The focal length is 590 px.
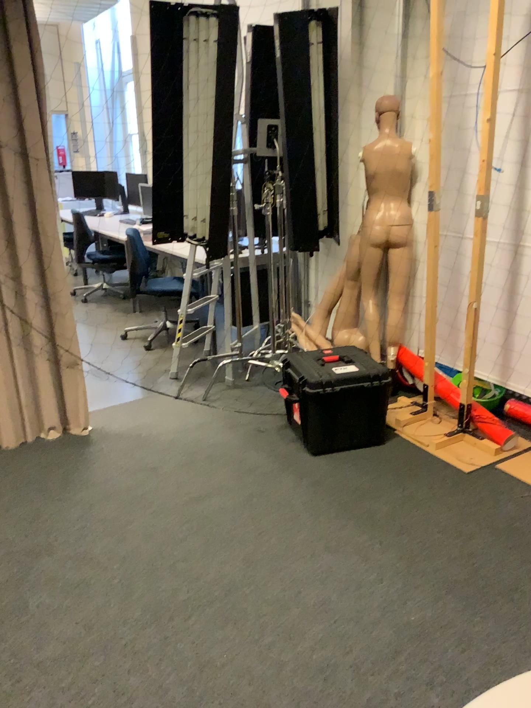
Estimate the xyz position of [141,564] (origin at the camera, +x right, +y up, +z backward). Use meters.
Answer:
(-0.47, -0.83, -2.24)

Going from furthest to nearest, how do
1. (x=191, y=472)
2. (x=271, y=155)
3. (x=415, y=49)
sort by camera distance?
(x=271, y=155), (x=415, y=49), (x=191, y=472)

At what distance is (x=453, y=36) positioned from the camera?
3.15 metres

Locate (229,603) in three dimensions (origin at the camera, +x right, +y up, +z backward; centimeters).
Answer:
(-12, -89, -203)

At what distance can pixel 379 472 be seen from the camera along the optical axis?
2.83 m

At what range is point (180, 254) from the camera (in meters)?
3.76

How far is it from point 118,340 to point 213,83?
7.33 feet

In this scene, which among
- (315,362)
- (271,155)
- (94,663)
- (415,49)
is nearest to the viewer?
(94,663)

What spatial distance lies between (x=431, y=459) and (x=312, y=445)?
59 cm

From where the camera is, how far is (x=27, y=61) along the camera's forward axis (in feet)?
9.22

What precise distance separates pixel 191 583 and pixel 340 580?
1.77 feet

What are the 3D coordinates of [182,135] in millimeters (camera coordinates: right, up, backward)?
(-475, 1222, -3410)

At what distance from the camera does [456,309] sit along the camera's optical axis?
3279 mm

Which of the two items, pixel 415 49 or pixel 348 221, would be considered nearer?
pixel 415 49

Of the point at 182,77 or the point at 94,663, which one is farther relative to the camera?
the point at 182,77

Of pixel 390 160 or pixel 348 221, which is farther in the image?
pixel 348 221

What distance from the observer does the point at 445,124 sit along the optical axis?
3.27 meters

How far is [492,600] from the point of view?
201 cm

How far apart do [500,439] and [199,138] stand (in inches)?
92.4

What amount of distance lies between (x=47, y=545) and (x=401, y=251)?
2423mm

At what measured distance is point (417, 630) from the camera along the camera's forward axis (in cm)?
189

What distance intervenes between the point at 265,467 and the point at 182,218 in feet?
5.36

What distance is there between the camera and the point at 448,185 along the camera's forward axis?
3232mm
